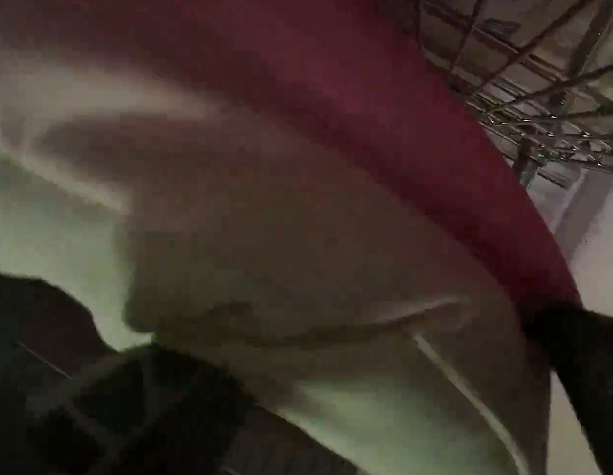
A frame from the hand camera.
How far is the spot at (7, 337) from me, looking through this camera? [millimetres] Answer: 436
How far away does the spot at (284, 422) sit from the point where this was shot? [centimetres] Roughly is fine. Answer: 50
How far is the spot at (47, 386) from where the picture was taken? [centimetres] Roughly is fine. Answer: 41
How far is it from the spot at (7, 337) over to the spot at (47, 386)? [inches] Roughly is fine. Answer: 3
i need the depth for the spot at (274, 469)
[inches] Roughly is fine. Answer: 17
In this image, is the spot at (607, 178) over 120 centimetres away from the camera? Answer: No.
